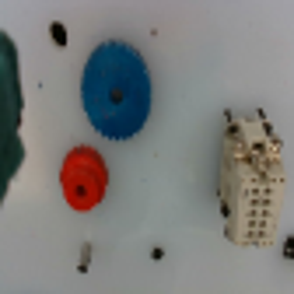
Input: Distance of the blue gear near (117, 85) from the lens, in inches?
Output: Somewhere near 10.3 inches.
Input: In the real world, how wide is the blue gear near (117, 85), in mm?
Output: Around 70 millimetres across.
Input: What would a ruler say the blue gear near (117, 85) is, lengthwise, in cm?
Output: My estimate is 9.9 centimetres.
